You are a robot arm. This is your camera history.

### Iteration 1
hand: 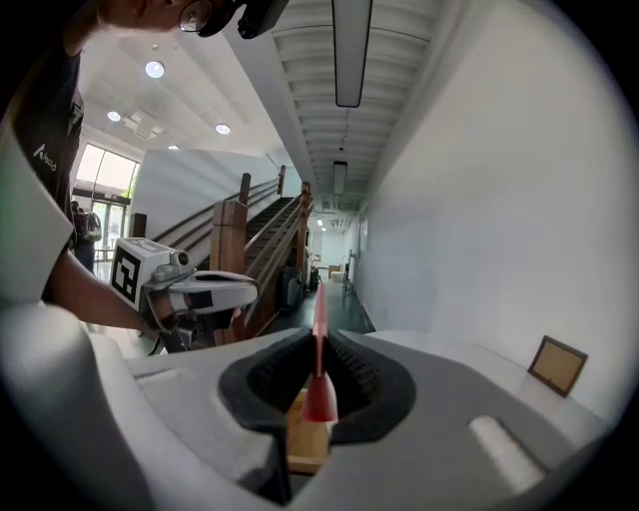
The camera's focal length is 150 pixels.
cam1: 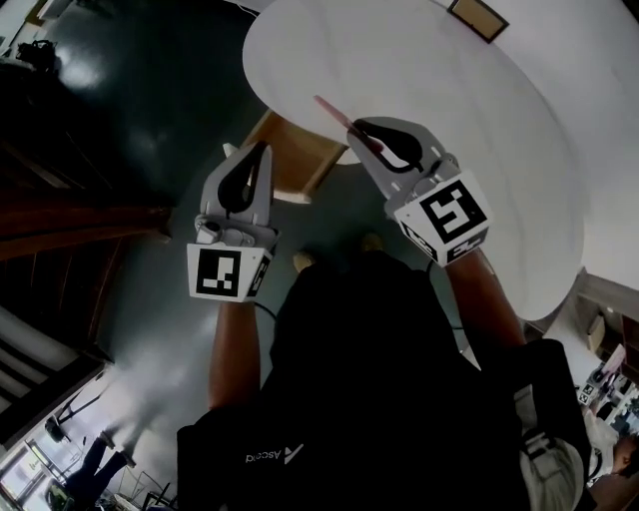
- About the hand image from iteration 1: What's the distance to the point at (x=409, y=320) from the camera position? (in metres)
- 1.03 m
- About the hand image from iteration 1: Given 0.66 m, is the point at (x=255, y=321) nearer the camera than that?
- no

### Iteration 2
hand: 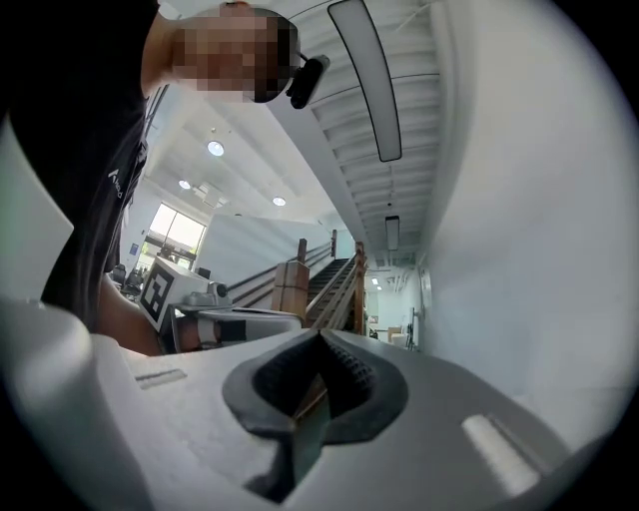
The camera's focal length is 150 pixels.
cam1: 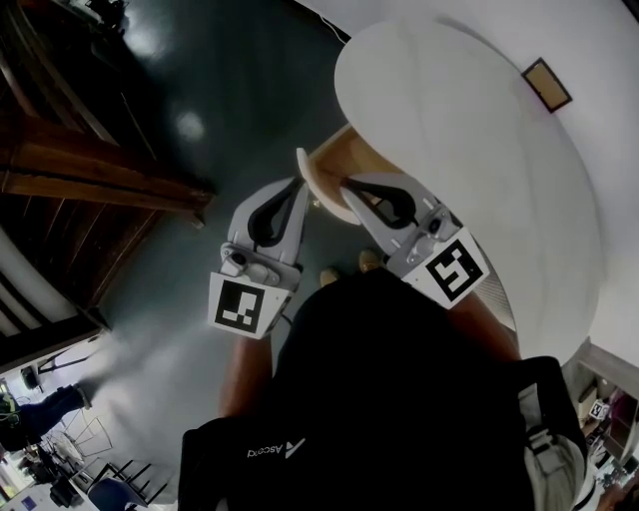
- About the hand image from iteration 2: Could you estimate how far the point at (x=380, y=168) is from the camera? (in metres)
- 1.68 m
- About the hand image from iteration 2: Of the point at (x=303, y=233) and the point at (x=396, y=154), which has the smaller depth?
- the point at (x=396, y=154)
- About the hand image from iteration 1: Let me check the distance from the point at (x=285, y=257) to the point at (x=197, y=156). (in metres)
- 2.29 m
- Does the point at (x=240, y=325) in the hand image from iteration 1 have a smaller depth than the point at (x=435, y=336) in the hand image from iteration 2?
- yes
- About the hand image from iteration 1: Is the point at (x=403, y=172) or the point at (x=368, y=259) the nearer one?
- the point at (x=403, y=172)
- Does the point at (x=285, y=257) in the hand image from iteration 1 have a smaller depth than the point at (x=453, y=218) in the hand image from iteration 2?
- no
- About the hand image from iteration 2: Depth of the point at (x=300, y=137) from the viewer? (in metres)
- 1.26 m
